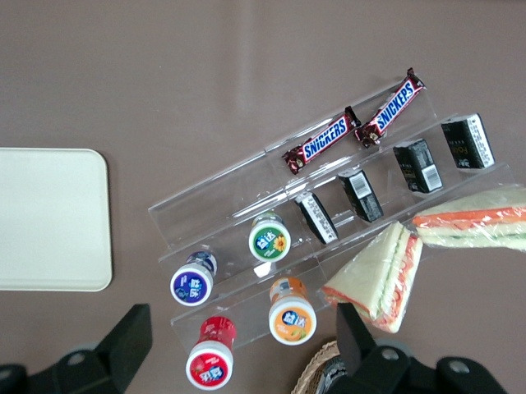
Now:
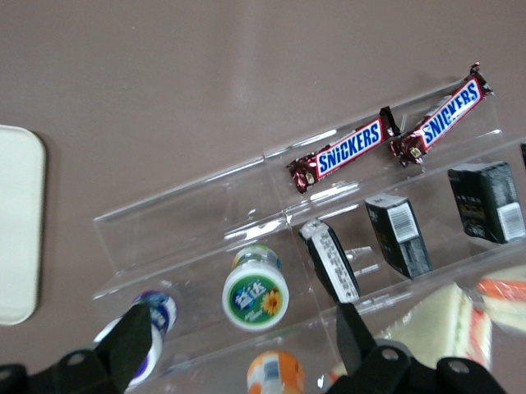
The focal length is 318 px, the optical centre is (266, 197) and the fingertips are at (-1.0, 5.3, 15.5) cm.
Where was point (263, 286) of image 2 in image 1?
[274, 233]
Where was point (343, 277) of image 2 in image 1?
[325, 225]
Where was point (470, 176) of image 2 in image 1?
[404, 150]
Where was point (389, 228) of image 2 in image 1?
[352, 190]
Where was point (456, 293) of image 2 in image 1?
[398, 227]
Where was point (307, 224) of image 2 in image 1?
[299, 194]
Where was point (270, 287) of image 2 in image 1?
[278, 234]
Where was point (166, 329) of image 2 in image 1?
[213, 272]
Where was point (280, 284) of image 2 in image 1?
[284, 232]
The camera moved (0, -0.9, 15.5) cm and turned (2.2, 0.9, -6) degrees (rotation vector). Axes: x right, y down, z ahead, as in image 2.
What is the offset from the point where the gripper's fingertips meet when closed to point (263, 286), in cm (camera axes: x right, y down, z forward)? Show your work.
Same point in image 1: (274, 233)
Lens distortion: small
With the camera's turn undone = (274, 233) rotated by (-2.2, -0.9, 6) degrees = (265, 246)
Disparity in y = 246 - 286 = -40 px
Pixels from centre = 246 - 197 = 49 px
Depth = (focal length * move down - pixels from centre * move ahead) / disparity = (318 * (-0.9) - 49 * 15.5) / (-40) = (-286.2 - 759.5) / (-40) = -1045.7 / (-40) = 26.1 cm
Right of the camera = (x - centre x) * depth / focal length = (263 - 266) * 26.1 / 318 = -0.2 cm
Down from the camera = (y - centre y) * depth / focal length = (286 - 197) * 26.1 / 318 = 7.3 cm
Offset = (right, down, depth) - fingertips = (-0.2, 7.3, 26.1) - (-1.0, 5.3, 15.5) = (0.8, 2.0, 10.6) cm
Is that point where the fingertips would close? no
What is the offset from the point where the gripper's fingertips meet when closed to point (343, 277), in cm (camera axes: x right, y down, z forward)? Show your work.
Same point in image 1: (325, 225)
Lens distortion: small
With the camera's turn undone = (325, 225) rotated by (-2.2, -0.9, 6) degrees = (316, 243)
Disparity in y = 243 - 277 = -34 px
Pixels from centre = 243 - 197 = 46 px
Depth = (focal length * move down - pixels from centre * move ahead) / disparity = (318 * (-0.9) - 46 * 15.5) / (-34) = (-286.2 - 713) / (-34) = -999.2 / (-34) = 29.4 cm
Right of the camera = (x - centre x) * depth / focal length = (343 - 266) * 29.4 / 318 = 7.1 cm
Down from the camera = (y - centre y) * depth / focal length = (277 - 197) * 29.4 / 318 = 7.4 cm
Offset = (right, down, depth) - fingertips = (7.1, 7.4, 29.4) - (-1.0, 5.3, 15.5) = (8.1, 2.1, 13.9) cm
Is that point where the fingertips would close? no
